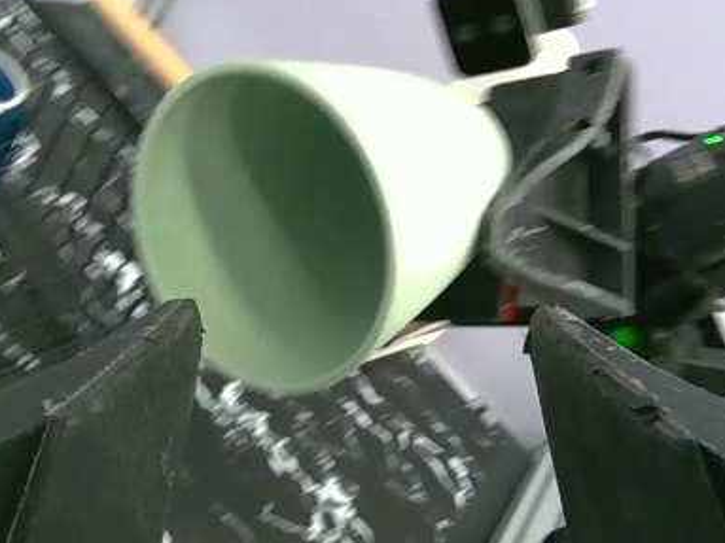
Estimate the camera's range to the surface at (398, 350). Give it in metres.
~0.78 m
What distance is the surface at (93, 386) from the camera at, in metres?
~0.10 m
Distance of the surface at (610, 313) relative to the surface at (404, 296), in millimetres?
~101 mm
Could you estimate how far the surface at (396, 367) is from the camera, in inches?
~30 in
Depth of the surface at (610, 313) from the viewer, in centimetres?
~24 cm
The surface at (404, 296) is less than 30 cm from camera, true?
yep
